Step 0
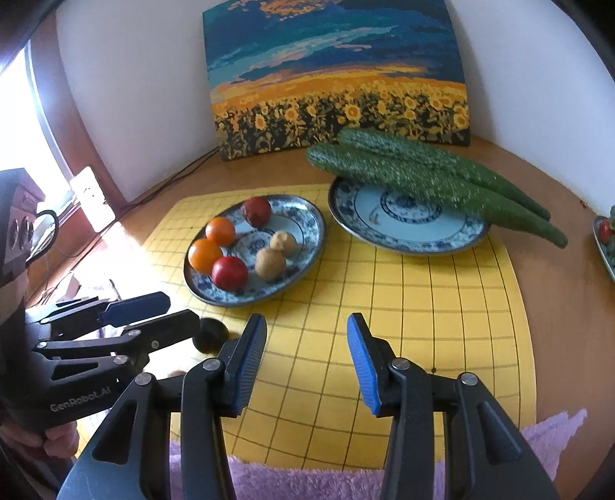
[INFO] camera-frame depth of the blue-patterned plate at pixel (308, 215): 9.4 inches.
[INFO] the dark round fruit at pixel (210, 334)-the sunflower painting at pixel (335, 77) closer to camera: The dark round fruit.
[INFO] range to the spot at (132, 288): 9.4 inches.
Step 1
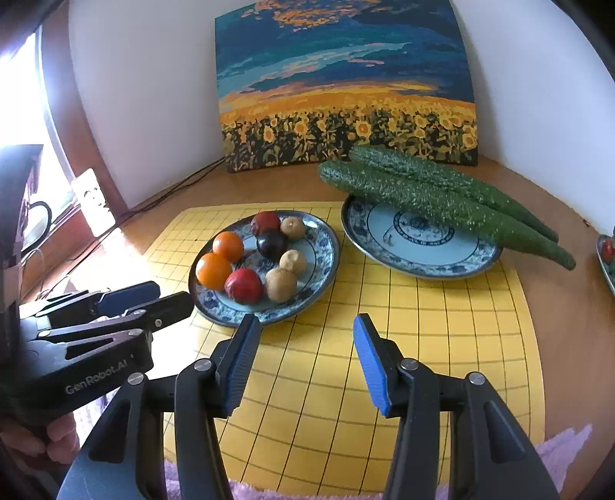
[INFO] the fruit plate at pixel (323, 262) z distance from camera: 8.2 inches.
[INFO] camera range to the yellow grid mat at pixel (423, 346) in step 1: 5.7 inches.
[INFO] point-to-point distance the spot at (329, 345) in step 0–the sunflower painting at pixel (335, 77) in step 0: 16.0 inches.
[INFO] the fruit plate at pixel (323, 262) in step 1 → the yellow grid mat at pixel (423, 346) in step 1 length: 4.3 inches.
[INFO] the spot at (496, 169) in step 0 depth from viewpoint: 10.5 inches.
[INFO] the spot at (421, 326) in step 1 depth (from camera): 6.1 inches.
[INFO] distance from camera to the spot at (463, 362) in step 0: 4.8 inches.
